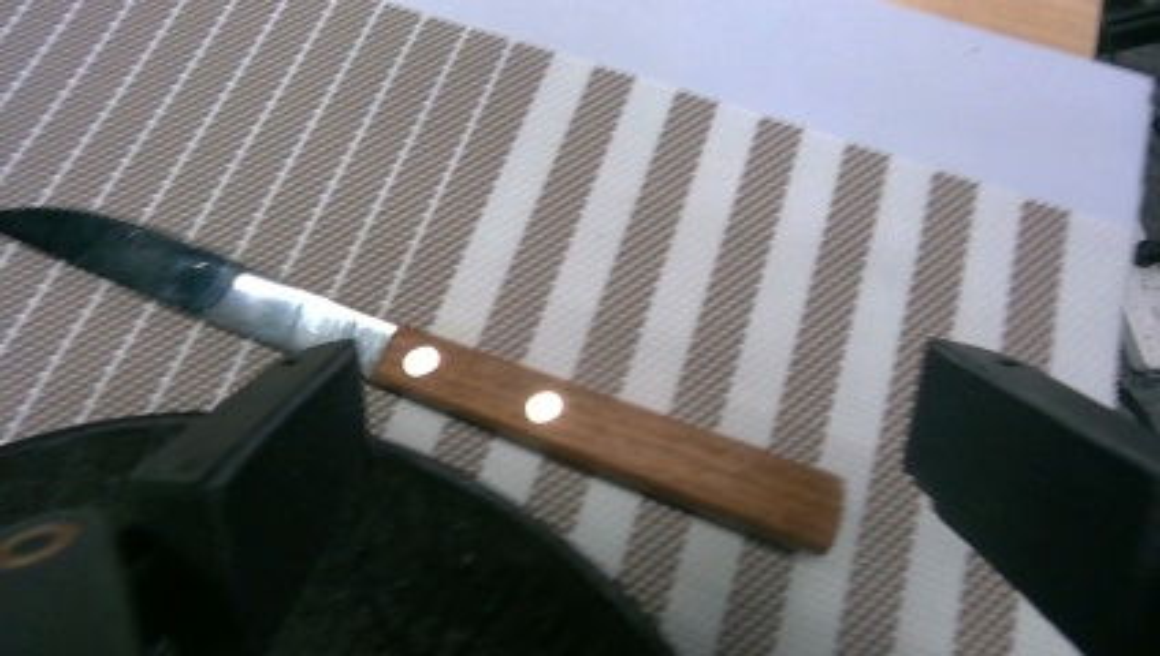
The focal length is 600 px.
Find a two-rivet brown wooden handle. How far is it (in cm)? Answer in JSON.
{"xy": [701, 471], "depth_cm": 11.5}
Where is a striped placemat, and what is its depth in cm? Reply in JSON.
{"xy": [663, 244], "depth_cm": 14.1}
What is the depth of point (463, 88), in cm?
15.4
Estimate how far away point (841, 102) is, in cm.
15.4
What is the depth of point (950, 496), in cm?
8.0
